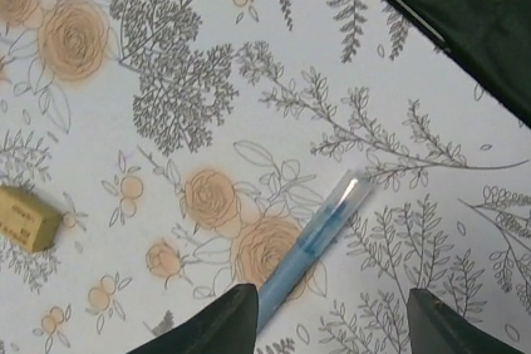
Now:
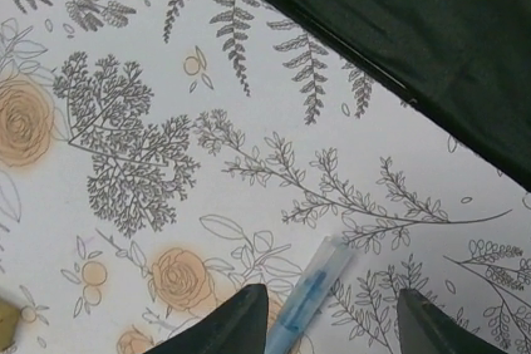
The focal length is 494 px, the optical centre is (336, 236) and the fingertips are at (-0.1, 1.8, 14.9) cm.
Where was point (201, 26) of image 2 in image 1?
out of view
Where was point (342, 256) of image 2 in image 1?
[361, 190]
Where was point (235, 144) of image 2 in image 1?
[273, 76]
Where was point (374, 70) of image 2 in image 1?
[411, 16]
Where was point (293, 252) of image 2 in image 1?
[317, 182]
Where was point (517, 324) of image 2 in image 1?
[520, 270]
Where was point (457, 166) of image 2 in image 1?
[481, 114]
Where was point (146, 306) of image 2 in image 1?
[176, 222]
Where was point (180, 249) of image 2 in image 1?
[212, 170]
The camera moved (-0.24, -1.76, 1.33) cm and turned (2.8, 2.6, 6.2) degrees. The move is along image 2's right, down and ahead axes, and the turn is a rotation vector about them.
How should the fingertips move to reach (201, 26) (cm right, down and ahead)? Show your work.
Same point in image 1: out of view, so can't triangulate
Estimated depth ~ 20.1 cm
Right of the camera = (x - centre x) * depth / focal length = (201 - 336) * 20.1 / 494 = -5.5 cm
Down from the camera = (y - centre y) * depth / focal length = (26 - 236) * 20.1 / 494 = -8.5 cm
From the fingertips = (right, down, depth) - fingertips = (-5.5, -8.5, 20.1) - (-0.1, 1.8, 14.9) = (-5.4, -10.3, 5.2) cm
Is that point where the fingertips would close? no
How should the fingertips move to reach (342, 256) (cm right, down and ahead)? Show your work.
Same point in image 1: (361, 190)
Lens distortion: small
Corrected for the turn = (361, 190) rotated by (-2.8, -2.6, -6.2) degrees = (335, 213)
Parallax in y = 213 - 256 = -43 px
Pixels from centre = 213 - 236 = -23 px
Depth = (focal length * move down - pixels from centre * move ahead) / parallax = (494 * (-1.76) - (-23) * 1.33) / (-43) = (-869.44 - (-30.59)) / (-43) = -838.85 / (-43) = 19.5 cm
Right of the camera = (x - centre x) * depth / focal length = (342 - 336) * 19.5 / 494 = 0.2 cm
Down from the camera = (y - centre y) * depth / focal length = (256 - 236) * 19.5 / 494 = 0.8 cm
From the fingertips = (right, down, depth) - fingertips = (0.2, 0.8, 19.5) - (-0.1, 1.8, 14.9) = (0.3, -1.0, 4.6) cm
Is that point where the fingertips would close? no
